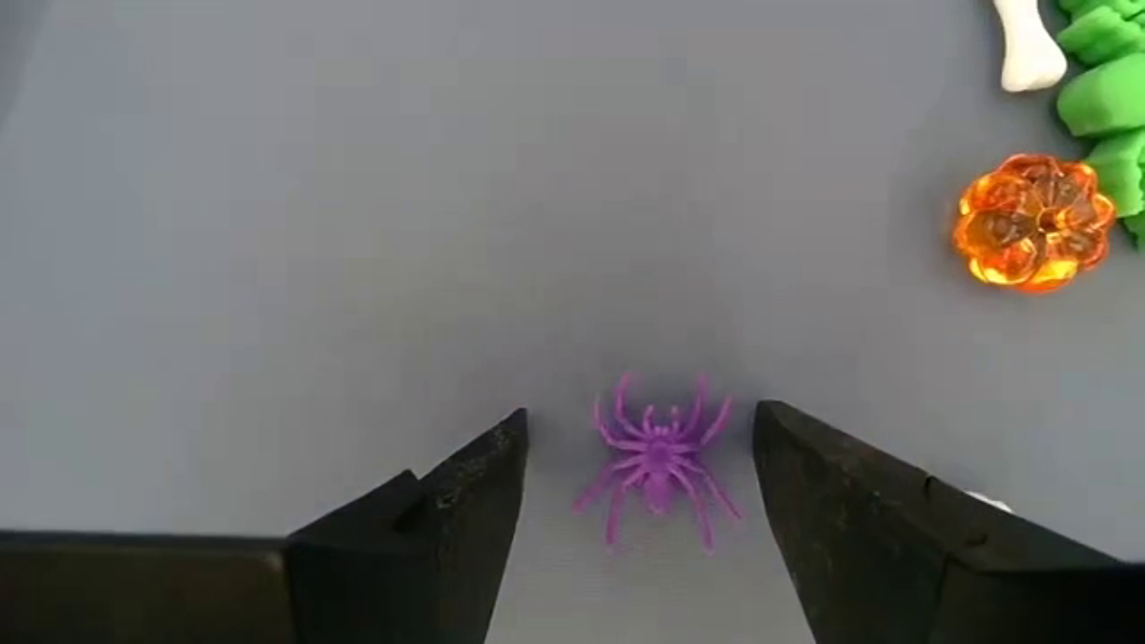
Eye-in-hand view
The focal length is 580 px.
[request] To spot the orange pumpkin near the beginning of an edge-to-edge sweep of the photo, should the sweep begin at the right or left edge?
[reply] Right
[request] If this image were displayed normally, would the orange pumpkin show up on the left or right half?
[reply] Right
[request] Is less or more of the white bone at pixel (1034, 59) found on the photo's right half than on its left half?
[reply] More
[request] To push the white bone toward the purple spider, which side of the white bone does my hand go on, right or left, from the camera's view?
[reply] Right
